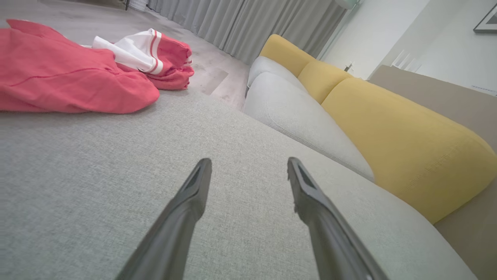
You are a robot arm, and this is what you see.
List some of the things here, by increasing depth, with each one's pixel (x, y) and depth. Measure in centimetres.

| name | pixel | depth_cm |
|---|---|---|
| gray sofa | [80, 192] | 15.3 |
| red and white garment | [166, 61] | 33.4 |
| yellow sofa cushion | [431, 161] | 66.6 |
| yellow sofa cushion | [318, 78] | 196.1 |
| yellow sofa cushion | [276, 48] | 259.0 |
| gray curtain | [240, 28] | 326.1 |

